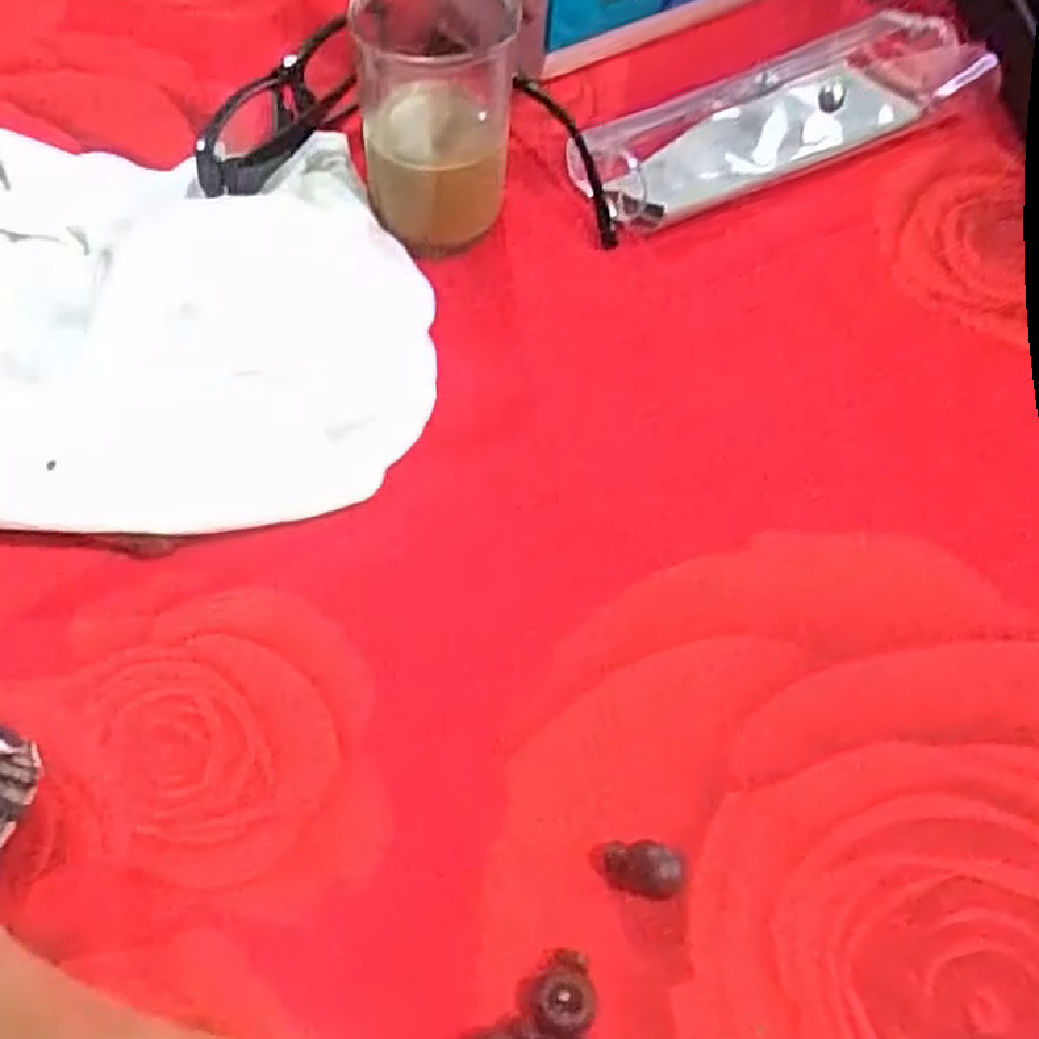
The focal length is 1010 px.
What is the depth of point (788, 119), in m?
0.363
